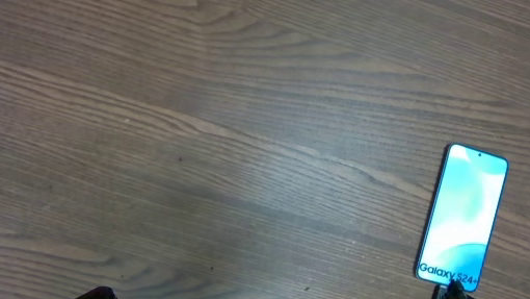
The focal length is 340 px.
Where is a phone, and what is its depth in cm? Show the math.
Location: (473, 176)
Edge pixels: (445, 284), (480, 150)
Apparent size = sqrt((480 - 445)**2 + (284 - 150)**2) = 138 px
Physical size ~ 15.6 cm
Depth = focal length * physical size / apparent size = 340 * 15.6 / 138 = 38.4 cm
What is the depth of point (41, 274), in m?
0.34
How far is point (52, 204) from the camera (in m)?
0.34
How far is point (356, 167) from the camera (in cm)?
37.4
